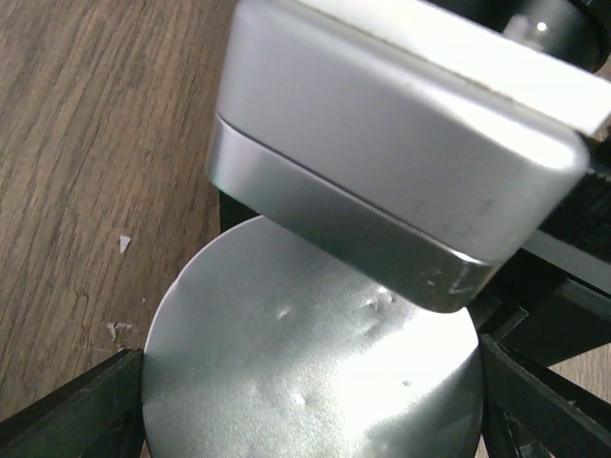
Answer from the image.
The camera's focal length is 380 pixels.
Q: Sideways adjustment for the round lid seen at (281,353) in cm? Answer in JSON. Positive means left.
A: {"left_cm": 0.7}
